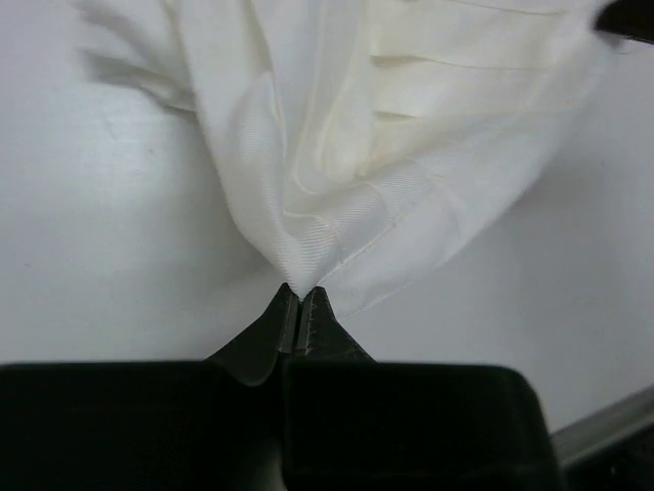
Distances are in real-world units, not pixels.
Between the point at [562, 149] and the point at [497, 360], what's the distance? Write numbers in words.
Ten inches.
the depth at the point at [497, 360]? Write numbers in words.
Seventeen inches.
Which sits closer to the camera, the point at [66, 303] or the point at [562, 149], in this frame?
The point at [66, 303].
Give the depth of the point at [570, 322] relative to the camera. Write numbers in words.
Eighteen inches.
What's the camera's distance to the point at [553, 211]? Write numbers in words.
Eighteen inches.
